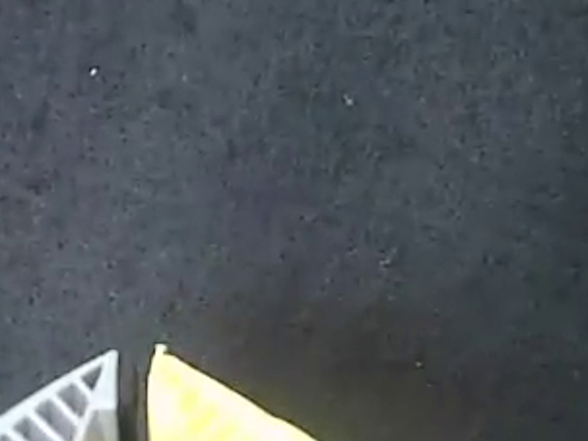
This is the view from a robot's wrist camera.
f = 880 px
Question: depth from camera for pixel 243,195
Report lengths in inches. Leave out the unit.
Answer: 6.1

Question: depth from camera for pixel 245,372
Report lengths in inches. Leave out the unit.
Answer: 6.0

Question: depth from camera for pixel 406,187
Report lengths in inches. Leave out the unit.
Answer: 6.2

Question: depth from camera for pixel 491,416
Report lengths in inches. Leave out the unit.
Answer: 6.2

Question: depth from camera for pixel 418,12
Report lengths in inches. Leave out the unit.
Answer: 6.3

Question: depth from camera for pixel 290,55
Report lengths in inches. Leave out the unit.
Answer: 6.2

